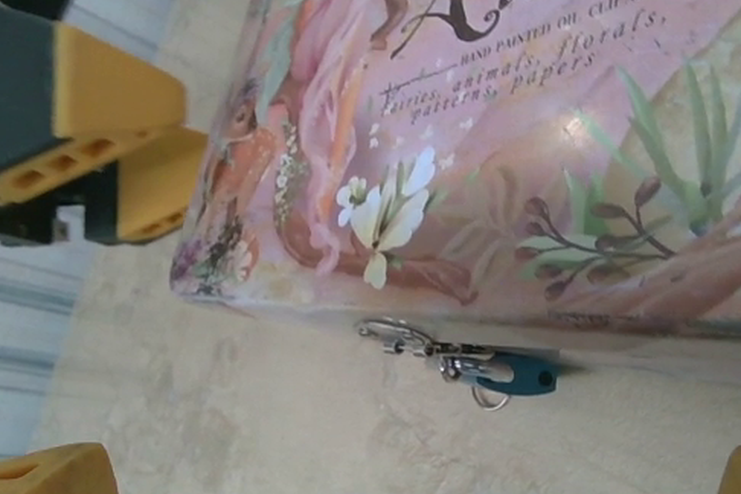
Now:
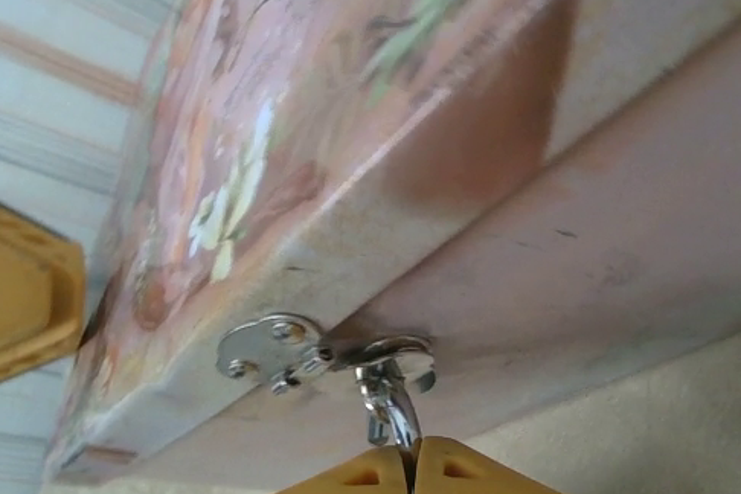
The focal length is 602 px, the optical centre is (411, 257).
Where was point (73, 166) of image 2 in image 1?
hidden
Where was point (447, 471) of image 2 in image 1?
on the gripper
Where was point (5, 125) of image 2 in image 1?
out of view
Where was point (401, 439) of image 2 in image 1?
moved
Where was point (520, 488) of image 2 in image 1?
on the gripper
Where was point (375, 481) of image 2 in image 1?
on the gripper
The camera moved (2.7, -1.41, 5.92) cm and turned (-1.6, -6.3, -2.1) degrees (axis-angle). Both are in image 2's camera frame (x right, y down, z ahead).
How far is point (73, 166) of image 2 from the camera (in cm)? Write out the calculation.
Same point in image 1: hidden, so can't triangulate
Estimated depth ≈ 67.2 cm
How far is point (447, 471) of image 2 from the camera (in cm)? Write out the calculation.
Same point in image 1: it moves with the camera, so can't triangulate
Estimated depth ≈ 8.4 cm
